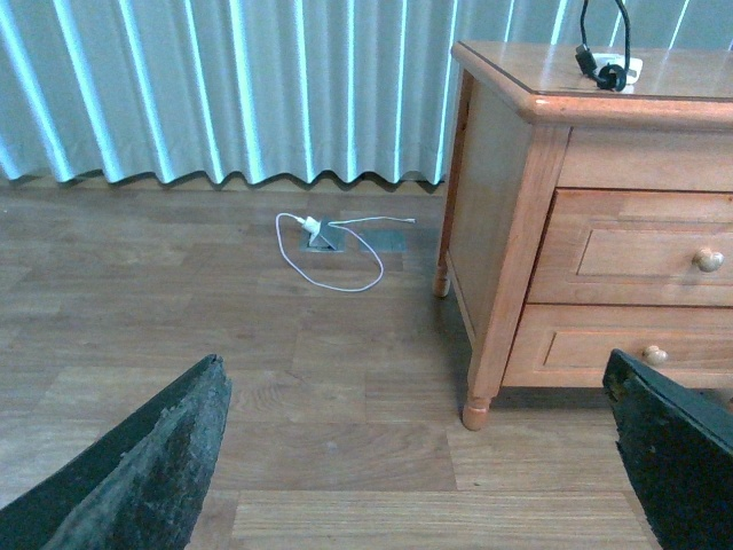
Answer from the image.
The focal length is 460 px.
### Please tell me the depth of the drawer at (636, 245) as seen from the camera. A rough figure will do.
Approximately 52 centimetres.

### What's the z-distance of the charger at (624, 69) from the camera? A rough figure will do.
Approximately 43 centimetres.

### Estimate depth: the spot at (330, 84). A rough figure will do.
Approximately 133 centimetres.

